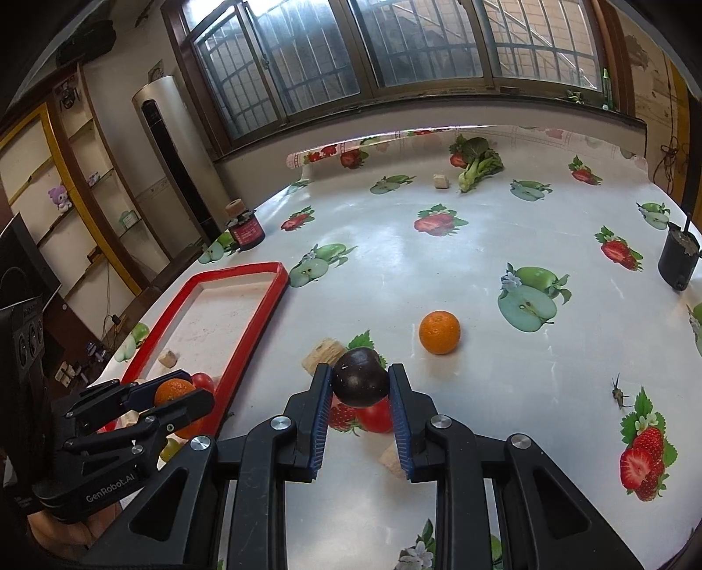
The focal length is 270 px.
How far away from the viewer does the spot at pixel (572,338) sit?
Roughly 17.8 cm
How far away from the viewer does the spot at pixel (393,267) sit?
Roughly 30.9 cm
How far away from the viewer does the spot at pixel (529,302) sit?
Roughly 21.9 cm
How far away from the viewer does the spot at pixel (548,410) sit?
Roughly 14.9 cm
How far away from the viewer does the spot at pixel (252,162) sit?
Roughly 167.7 cm
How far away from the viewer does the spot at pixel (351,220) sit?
Roughly 42.1 cm
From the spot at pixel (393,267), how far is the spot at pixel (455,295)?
Roughly 8.6 cm
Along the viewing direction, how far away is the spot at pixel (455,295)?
Roughly 25.3 cm
